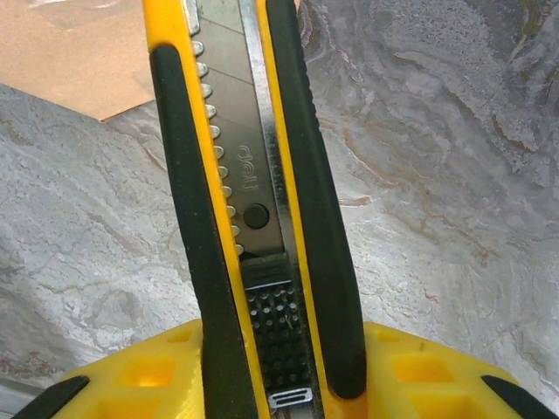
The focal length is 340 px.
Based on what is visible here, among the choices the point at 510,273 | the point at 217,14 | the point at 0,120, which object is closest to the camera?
the point at 217,14

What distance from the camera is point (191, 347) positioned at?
7.4cm

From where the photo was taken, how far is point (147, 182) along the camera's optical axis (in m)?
0.231

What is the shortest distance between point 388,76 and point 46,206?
248mm

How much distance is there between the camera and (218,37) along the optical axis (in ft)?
0.233

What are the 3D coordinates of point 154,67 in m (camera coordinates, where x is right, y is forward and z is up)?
(-0.026, 0.070, 0.029)

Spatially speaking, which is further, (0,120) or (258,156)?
(0,120)

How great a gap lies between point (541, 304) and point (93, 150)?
13.29 inches

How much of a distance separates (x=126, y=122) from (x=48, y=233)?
9.4 cm

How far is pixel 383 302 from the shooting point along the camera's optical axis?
0.245 m

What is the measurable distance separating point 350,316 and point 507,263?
228 millimetres

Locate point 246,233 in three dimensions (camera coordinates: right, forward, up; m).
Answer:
(-0.008, 0.076, -0.005)

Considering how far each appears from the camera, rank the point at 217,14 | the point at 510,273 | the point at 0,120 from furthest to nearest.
the point at 510,273
the point at 0,120
the point at 217,14

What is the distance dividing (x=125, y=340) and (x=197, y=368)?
205mm

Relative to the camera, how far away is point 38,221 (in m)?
0.231

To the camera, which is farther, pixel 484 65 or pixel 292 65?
pixel 484 65

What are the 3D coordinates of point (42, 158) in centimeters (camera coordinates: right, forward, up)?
(-16.0, 22.7, 3.5)

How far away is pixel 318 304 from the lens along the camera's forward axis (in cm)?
7.3

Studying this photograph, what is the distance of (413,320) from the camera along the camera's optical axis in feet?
0.811

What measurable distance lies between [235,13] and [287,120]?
25 mm

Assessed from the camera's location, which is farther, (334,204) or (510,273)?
(510,273)

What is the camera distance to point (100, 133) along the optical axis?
0.743ft

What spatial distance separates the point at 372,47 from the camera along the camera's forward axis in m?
0.227
